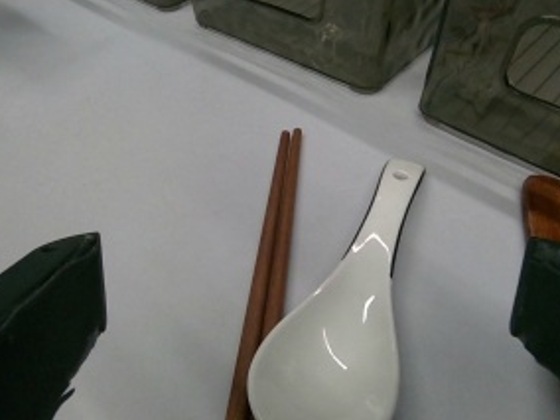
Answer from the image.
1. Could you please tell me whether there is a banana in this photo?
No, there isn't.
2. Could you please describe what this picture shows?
A pair of brown chopsticks and a white soup spoon lie on a pale surface between dark gripper jaws, with greenish see-through containers behind them.
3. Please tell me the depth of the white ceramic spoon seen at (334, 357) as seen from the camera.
13.2 cm
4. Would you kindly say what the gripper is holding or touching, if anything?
The gripper's jaws are open and don't appear to be holding anything.
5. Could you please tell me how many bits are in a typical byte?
Eight bits.
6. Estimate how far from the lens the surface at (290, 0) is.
23.2 cm
